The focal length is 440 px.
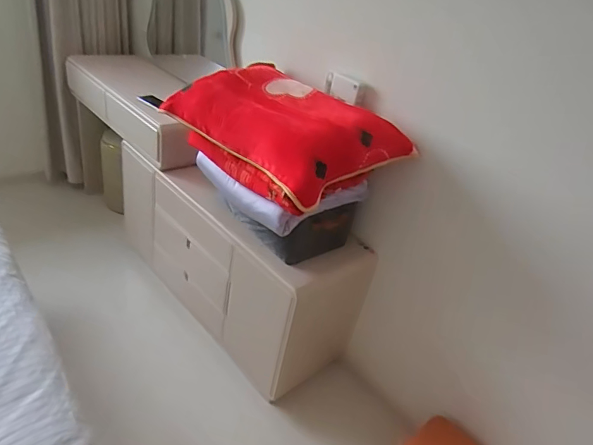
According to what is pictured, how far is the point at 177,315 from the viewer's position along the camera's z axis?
195.8cm

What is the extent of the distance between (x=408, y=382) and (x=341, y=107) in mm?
1162

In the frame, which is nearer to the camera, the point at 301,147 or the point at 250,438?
the point at 301,147

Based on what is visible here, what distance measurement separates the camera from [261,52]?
1883 mm

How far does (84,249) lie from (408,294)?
148.8 centimetres

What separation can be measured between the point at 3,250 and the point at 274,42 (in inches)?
50.74

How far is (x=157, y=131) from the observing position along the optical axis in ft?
5.827

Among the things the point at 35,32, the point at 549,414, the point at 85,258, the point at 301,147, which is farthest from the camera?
the point at 35,32

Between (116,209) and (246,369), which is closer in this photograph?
(246,369)

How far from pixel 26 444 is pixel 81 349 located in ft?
3.280

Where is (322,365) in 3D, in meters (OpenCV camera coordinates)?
(0.107, 0.600, 1.833)

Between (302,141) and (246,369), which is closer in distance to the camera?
(302,141)

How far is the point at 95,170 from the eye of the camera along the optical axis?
2.663 meters

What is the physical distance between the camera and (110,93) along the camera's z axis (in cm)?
195.7

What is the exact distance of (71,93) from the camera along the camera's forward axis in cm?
246.3

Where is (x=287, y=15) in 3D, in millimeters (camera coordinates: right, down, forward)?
(-38, -852, 1800)

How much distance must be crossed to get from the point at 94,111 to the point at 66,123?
27.1 cm

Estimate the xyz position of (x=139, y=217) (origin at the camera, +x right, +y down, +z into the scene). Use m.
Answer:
(-0.753, -0.026, 2.095)

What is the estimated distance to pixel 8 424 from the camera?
3.059 feet

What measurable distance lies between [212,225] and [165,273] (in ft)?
1.449

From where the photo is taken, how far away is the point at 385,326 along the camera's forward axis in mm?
1806

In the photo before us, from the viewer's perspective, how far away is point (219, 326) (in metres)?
1.752

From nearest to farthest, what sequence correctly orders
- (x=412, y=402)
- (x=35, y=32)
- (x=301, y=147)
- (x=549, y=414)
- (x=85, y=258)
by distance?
1. (x=301, y=147)
2. (x=549, y=414)
3. (x=412, y=402)
4. (x=85, y=258)
5. (x=35, y=32)
